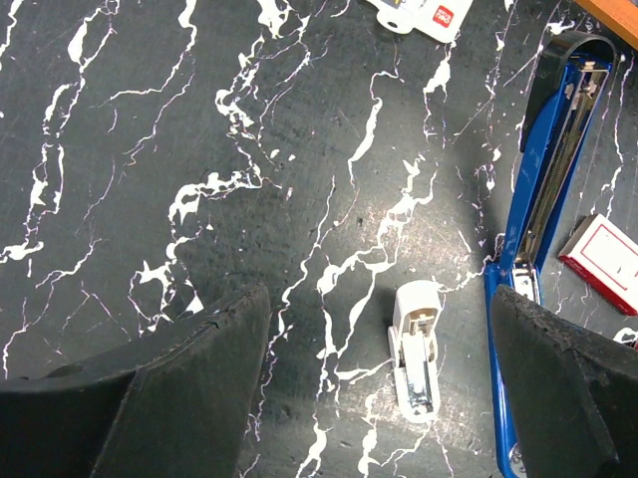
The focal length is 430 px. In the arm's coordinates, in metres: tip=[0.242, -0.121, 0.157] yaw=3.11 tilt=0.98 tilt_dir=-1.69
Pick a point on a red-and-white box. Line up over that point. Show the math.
Red-and-white box: at (602, 254)
Going straight down, the gripper lands at: (355, 289)
Gap right in the image ≈ 0.168 m
Gap up in the image ≈ 0.023 m
Image right, in the arm's axes = (cos(yaw), sin(yaw)) = (cos(3.11), sin(3.11)) = (-1.000, 0.032)
Image up, in the arm's axes = (-sin(yaw), cos(yaw)) = (-0.032, -1.000)
Move = gap right * image right + gap up * image up = 0.168 * (-1.000, 0.032) + 0.023 * (-0.032, -1.000) = (-0.169, -0.018) m
Target = tip + move = (0.242, -0.121) + (-0.169, -0.018) = (0.073, -0.139) m
Distance to move = sqrt((-0.169)^2 + (-0.018)^2) = 0.170 m
Lined up before the move (within 0.02 m)? 0.170 >= 0.02, so no
